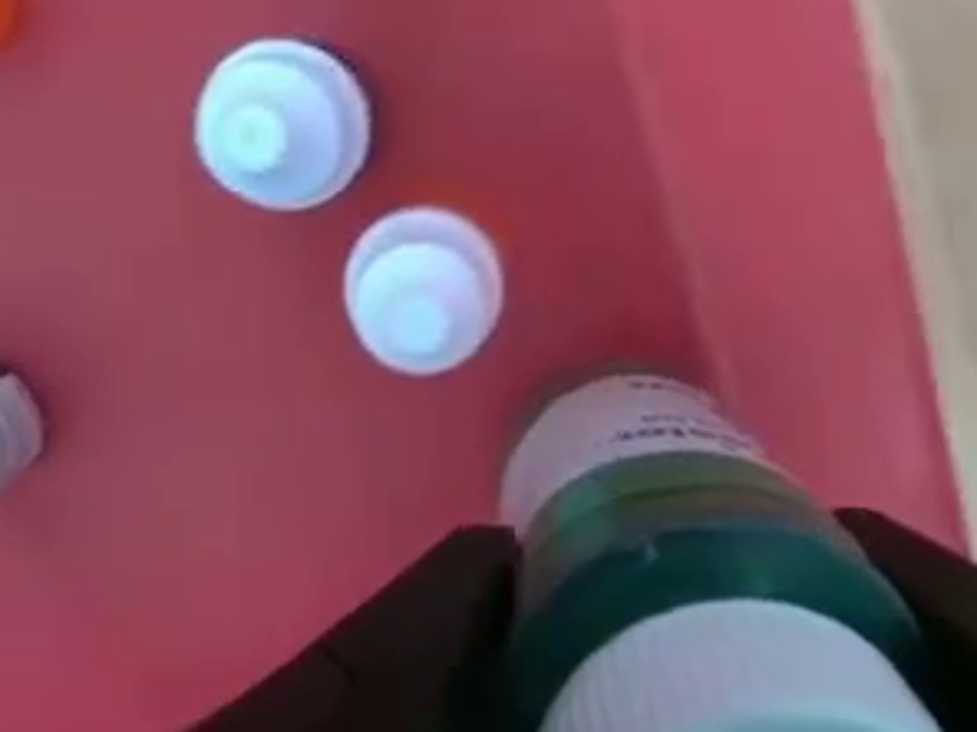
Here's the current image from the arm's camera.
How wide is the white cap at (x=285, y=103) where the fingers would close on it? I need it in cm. Roughly 1.8 cm.
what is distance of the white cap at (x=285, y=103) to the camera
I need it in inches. Looks like 4.3 in.
